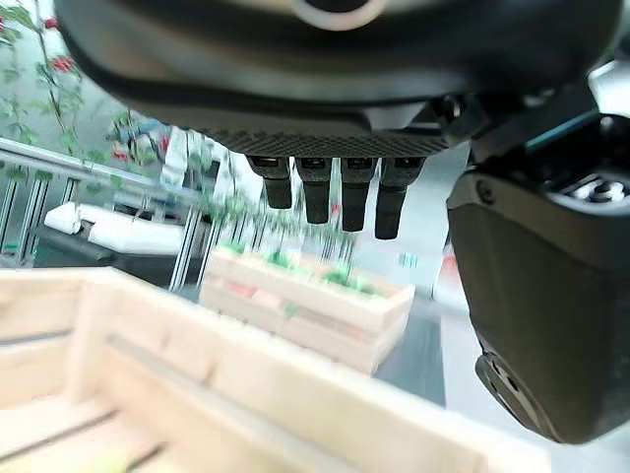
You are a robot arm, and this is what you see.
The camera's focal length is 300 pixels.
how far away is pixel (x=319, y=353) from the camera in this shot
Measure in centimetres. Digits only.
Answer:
54.5
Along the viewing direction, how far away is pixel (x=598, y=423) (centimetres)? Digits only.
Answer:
6.6
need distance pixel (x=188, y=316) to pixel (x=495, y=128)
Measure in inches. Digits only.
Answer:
11.0
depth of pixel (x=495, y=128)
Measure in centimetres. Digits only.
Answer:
5.6
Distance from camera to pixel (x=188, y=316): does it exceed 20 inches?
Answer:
no
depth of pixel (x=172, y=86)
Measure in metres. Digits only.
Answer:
0.052
